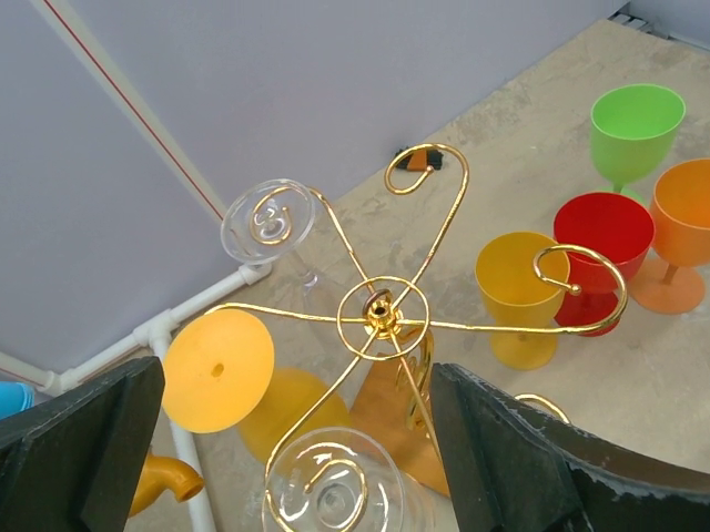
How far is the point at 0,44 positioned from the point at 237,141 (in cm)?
27.8

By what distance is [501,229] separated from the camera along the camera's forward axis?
2.231 feet

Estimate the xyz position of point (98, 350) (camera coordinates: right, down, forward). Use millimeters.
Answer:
(-408, 135, 722)

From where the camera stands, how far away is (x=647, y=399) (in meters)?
0.52

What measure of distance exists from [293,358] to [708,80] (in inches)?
28.21

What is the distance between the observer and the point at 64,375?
707 mm

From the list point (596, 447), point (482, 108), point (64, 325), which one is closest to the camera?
point (596, 447)

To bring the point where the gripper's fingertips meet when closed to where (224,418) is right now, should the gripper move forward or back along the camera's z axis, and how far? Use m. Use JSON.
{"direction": "forward", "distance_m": 0.109}

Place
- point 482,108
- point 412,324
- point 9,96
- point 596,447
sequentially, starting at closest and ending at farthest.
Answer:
point 596,447
point 412,324
point 9,96
point 482,108

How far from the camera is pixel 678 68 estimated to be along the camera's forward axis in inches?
29.61

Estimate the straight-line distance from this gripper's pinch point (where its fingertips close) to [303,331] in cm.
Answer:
53.4

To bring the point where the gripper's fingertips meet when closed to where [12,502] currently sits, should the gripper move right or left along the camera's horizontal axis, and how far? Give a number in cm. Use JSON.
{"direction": "left", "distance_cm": 2.7}

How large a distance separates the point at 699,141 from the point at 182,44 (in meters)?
0.68

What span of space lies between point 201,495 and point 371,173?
0.54 m

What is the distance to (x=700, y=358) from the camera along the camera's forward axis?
529 millimetres

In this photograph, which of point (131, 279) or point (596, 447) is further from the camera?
point (131, 279)

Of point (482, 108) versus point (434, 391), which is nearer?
point (434, 391)

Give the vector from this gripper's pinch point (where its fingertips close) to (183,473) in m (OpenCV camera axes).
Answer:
(-0.091, 0.109, 0.151)

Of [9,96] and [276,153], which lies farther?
[276,153]

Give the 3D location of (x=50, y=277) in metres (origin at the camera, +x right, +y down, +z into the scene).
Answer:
(-0.407, 0.015, 0.602)

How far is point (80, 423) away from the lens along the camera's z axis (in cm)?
8.2

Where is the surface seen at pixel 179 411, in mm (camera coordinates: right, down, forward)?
(-102, 84, 266)

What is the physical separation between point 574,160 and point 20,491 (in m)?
0.77

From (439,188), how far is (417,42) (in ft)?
0.70

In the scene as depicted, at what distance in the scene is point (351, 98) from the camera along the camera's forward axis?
687mm

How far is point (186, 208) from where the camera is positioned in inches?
25.56

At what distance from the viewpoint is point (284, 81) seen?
61.4cm
